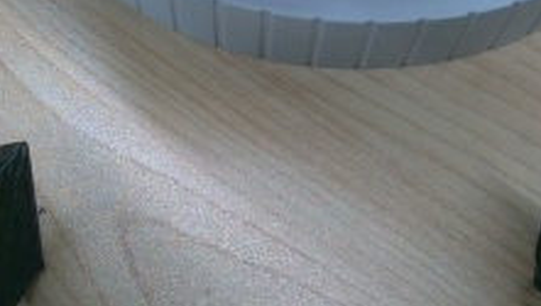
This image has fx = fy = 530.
Distance between the point at (x=422, y=231) and the point at (x=1, y=241) please
In inches, please. 2.8
For this image, determine the depth of the point at (x=42, y=23). In inches, please. 4.6
I want to know how far the point at (x=378, y=140) is from the camera. In inches, please. 4.3
Please report the distance between the lens and the point at (x=454, y=182). In inches, please. 4.2
How far would I have to move to get from the point at (x=42, y=23) to the point at (x=378, y=140) in a straight line, in inches? 3.1
Nearer to camera: the point at (x=422, y=231), or the point at (x=1, y=241)? point at (x=1, y=241)
Tell me how far into the scene the point at (x=101, y=192) sits, measured from the camera. In inches, please. 4.0
